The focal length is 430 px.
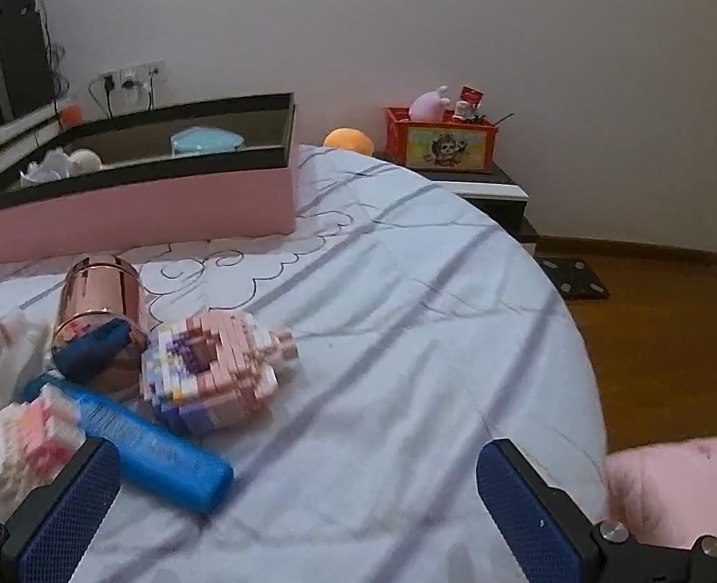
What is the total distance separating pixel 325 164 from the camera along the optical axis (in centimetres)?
38.4

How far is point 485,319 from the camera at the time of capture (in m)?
0.204

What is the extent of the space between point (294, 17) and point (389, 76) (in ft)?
1.188

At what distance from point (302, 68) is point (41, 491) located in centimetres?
141.3

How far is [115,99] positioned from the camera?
1.185 meters

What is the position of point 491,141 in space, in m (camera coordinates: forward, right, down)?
(1.227, 0.424, -0.465)

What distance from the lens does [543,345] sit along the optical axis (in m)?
0.190

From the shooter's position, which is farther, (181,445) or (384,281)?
(384,281)

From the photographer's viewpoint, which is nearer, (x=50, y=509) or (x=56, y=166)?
(x=50, y=509)

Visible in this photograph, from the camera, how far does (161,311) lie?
0.670 ft

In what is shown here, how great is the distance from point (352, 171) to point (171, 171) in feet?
0.563

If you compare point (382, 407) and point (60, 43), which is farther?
point (60, 43)

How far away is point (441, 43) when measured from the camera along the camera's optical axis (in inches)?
48.52

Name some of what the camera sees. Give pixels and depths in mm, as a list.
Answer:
- pink brick model (221, 370): 144 mm
- blue tube (152, 446): 128 mm

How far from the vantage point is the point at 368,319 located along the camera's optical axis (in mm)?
202

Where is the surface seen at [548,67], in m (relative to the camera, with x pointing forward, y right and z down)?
(1.284, 0.713, -0.809)

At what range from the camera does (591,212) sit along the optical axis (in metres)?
1.635

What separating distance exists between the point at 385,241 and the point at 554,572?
218mm
